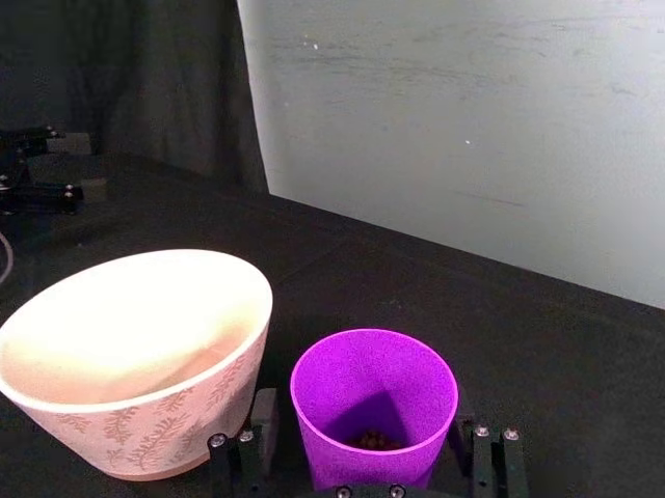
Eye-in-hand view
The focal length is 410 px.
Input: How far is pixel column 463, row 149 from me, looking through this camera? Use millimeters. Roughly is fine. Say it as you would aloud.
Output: six hundred seventy-eight millimetres
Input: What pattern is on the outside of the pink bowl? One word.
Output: Leaves
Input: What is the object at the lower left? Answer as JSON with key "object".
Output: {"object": "bowl"}
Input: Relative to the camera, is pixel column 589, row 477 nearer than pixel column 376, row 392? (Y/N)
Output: N
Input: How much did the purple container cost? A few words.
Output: Can't tell from the photo.
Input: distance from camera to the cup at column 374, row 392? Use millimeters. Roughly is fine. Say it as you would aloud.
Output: one hundred sixty-seven millimetres
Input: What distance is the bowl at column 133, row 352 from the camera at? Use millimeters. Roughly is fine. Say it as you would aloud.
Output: two hundred sixty-six millimetres
